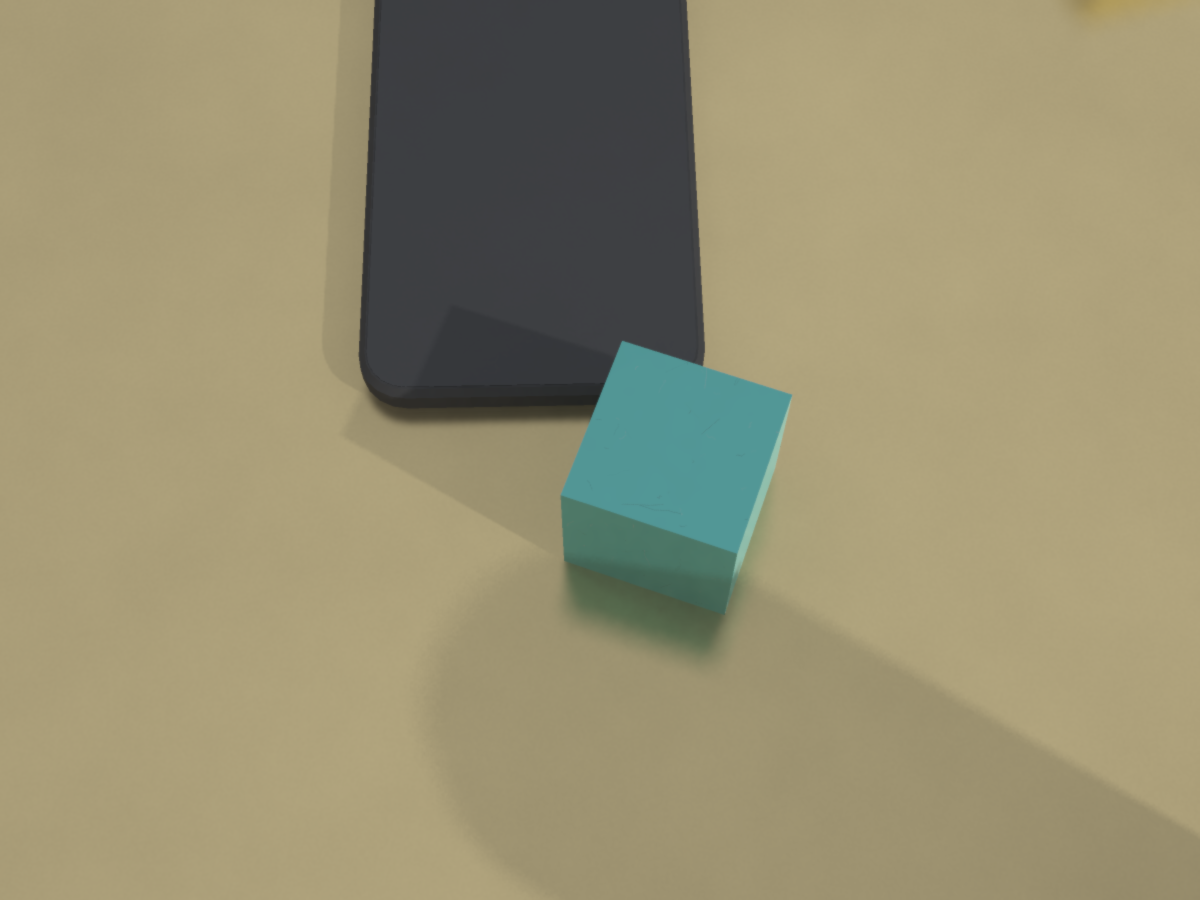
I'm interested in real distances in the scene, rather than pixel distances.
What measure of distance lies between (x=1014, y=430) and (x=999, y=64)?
0.327 feet

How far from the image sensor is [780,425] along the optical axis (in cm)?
32.8

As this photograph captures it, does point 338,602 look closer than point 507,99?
Yes

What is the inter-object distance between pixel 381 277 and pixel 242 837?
12.6 centimetres

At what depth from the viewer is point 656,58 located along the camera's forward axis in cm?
40.0

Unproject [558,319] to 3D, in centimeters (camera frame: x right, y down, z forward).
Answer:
(-0.9, -2.9, 37.0)

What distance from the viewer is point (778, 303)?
38.1cm

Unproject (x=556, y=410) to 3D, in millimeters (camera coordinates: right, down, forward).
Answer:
(-10, -9, 370)

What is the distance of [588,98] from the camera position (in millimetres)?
395

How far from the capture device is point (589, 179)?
38.5 centimetres

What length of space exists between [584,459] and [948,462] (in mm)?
89

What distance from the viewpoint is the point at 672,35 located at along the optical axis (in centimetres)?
40.3

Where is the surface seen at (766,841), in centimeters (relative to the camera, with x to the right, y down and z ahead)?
(3.3, 7.8, 33.0)

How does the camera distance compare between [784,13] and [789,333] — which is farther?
[784,13]

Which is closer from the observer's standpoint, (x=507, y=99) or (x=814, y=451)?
(x=814, y=451)

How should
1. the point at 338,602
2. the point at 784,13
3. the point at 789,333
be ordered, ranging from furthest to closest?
the point at 784,13 → the point at 789,333 → the point at 338,602

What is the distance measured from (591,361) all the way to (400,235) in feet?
0.18

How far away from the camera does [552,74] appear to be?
1.305ft

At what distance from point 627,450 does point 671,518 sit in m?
0.02

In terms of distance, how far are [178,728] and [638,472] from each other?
0.11 m

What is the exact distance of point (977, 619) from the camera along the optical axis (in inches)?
13.76

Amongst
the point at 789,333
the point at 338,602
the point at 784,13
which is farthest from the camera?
the point at 784,13

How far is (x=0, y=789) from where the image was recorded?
334mm
